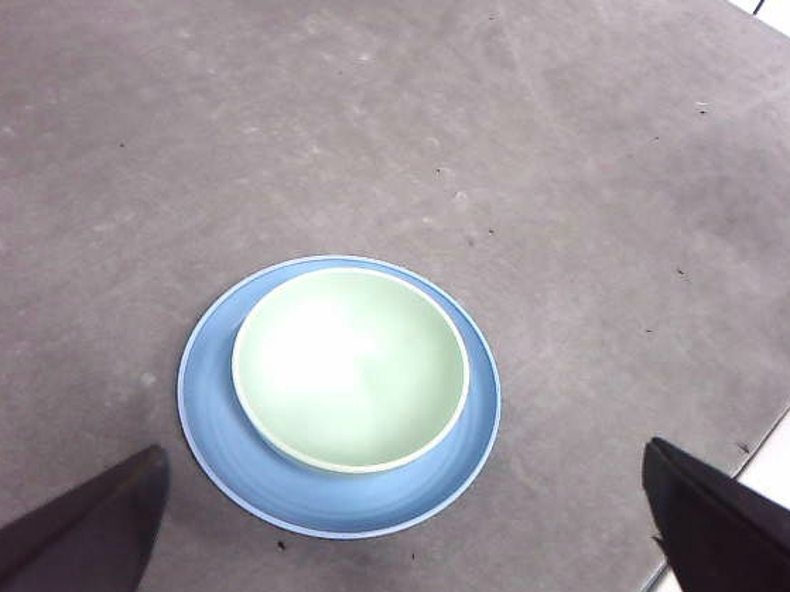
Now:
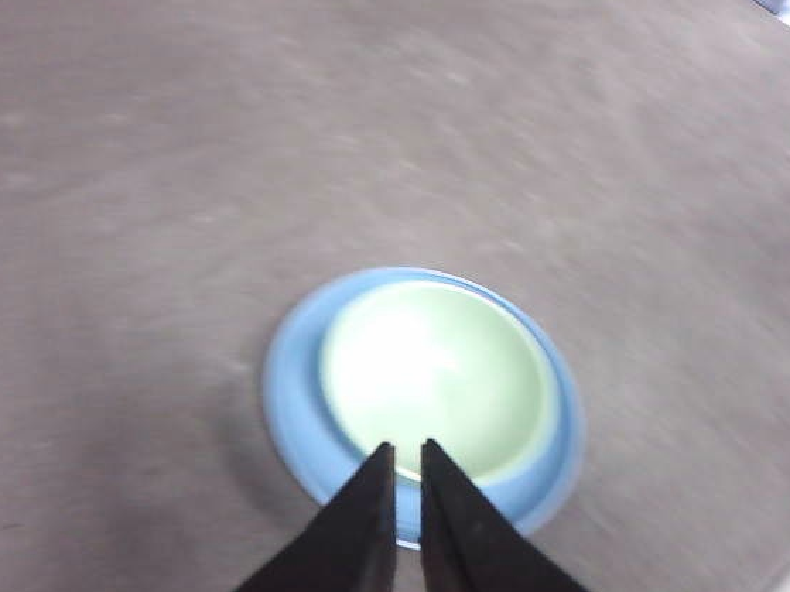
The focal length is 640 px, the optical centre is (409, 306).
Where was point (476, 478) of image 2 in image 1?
[403, 458]
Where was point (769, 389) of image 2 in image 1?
[688, 335]
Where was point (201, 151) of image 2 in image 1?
[97, 157]
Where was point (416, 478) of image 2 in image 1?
[339, 464]
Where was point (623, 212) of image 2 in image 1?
[537, 177]
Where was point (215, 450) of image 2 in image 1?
hidden
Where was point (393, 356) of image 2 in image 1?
[311, 345]
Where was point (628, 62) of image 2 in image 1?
[534, 27]
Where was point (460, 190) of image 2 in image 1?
[371, 170]
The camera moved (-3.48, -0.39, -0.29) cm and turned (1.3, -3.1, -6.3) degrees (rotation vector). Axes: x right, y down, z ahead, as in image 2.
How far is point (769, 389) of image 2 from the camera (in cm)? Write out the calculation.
Same point in image 1: (688, 335)
Lens distortion: small
Corrected for the turn = (688, 335) rotated by (-1.3, 3.1, 6.3) degrees = (725, 384)
Shift in x = 725 - 769 = -44 px
Pixels from centre = 725 - 409 = 316 px
Depth = (focal length * move right - pixels from centre * move ahead) / shift = (640 * (-3.48) - 316 * (-0.29)) / (-44) = (-2227.2 - (-91.64)) / (-44) = -2135.56 / (-44) = 48.5 cm
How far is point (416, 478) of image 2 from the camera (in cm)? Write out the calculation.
Same point in image 1: (339, 464)
Lens distortion: small
Corrected for the turn = (339, 464) rotated by (-1.3, 3.1, 6.3) degrees = (356, 472)
Shift in x = 356 - 416 = -60 px
Pixels from centre = 356 - 409 = -53 px
Depth = (focal length * move right - pixels from centre * move ahead) / shift = (640 * (-3.48) - (-53) * (-0.29)) / (-60) = (-2227.2 - 15.37) / (-60) = -2242.57 / (-60) = 37.4 cm
